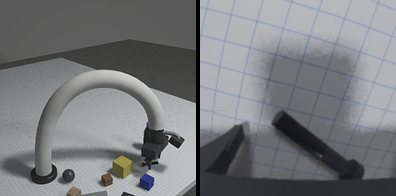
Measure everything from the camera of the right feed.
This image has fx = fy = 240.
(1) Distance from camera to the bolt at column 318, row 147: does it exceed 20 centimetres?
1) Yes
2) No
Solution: 2
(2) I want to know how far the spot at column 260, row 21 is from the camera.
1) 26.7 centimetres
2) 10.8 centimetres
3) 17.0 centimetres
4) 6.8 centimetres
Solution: 2
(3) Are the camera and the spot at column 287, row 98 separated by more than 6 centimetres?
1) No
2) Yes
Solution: 2
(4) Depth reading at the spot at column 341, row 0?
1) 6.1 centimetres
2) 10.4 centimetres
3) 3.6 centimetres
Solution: 2
